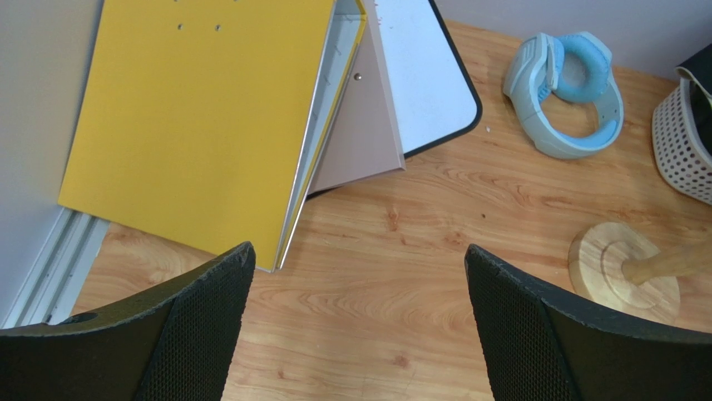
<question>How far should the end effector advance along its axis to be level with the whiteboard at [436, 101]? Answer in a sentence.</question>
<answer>Moving straight along its axis, the tool tip reaches the level of the whiteboard at [436, 101] after 25 centimeters.</answer>
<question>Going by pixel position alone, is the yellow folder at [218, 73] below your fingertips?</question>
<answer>No.</answer>
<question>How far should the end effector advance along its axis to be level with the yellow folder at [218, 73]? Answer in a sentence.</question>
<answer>Moving straight along its axis, the tool tip reaches the level of the yellow folder at [218, 73] after 25 centimeters.</answer>
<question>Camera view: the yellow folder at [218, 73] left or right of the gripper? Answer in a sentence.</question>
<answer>The lateral correction needed for the yellow folder at [218, 73] is to the left.</answer>
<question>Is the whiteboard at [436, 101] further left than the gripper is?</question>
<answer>No</answer>
